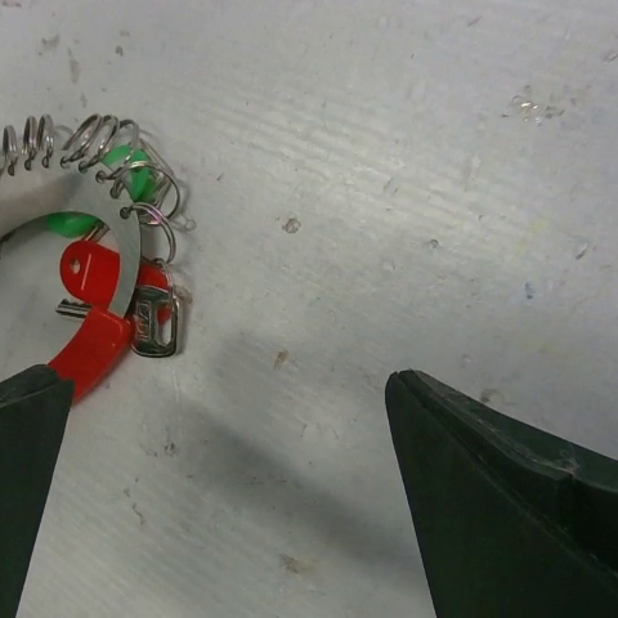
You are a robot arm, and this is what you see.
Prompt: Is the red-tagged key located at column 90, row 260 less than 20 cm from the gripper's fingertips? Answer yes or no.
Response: yes

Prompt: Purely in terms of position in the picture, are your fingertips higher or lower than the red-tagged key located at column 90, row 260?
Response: lower

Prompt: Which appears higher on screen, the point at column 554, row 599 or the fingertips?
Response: the fingertips

